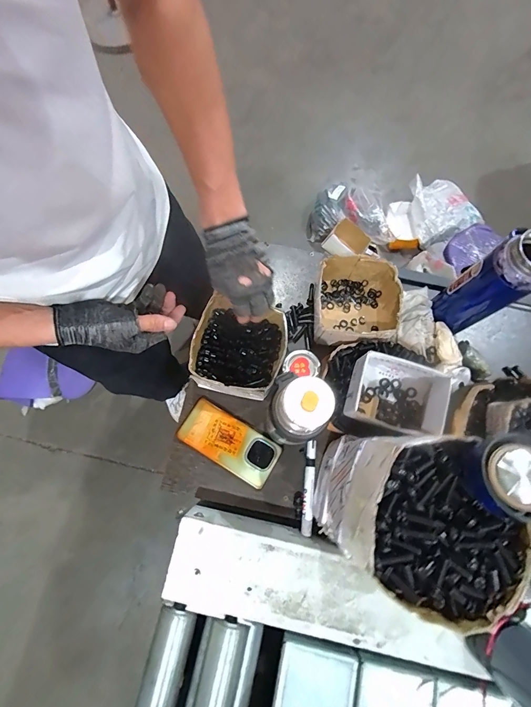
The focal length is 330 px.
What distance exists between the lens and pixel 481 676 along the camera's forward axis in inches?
16.49

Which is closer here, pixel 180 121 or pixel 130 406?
pixel 180 121

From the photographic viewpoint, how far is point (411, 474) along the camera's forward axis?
304 millimetres

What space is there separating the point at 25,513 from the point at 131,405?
19.17 inches

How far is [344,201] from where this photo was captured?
1262 mm

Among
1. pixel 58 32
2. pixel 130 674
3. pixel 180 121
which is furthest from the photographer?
pixel 130 674

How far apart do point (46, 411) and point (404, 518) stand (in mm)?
1244

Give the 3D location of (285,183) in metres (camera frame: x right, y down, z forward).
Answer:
(0.090, -0.779, 1.517)

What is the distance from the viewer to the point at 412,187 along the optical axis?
137.8 centimetres

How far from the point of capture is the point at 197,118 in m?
0.354

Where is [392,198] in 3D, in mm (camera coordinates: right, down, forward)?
(552, -673, 1440)

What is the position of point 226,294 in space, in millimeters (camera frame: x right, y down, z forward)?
(-51, -77, 435)

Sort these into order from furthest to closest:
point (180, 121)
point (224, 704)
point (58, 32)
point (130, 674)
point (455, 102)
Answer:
1. point (455, 102)
2. point (130, 674)
3. point (224, 704)
4. point (180, 121)
5. point (58, 32)

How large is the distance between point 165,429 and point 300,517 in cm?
73.5

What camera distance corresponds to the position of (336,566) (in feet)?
1.470

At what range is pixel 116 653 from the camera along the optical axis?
1.036 meters

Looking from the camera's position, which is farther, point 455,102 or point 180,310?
point 455,102

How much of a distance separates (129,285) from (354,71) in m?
1.896

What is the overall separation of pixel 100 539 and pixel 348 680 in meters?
0.981

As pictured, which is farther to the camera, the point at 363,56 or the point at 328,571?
the point at 363,56

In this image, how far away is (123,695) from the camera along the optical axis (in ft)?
3.173

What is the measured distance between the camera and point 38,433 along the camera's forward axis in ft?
3.831

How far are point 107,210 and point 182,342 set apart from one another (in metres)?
0.817
